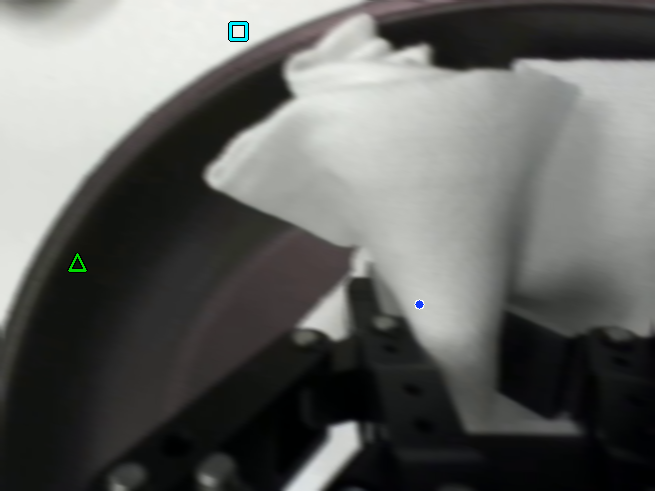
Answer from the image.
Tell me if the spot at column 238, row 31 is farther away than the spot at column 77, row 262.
Yes.
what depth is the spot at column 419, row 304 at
Roughly 13.0 centimetres.
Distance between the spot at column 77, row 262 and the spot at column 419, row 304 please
Roughly 10.3 centimetres.
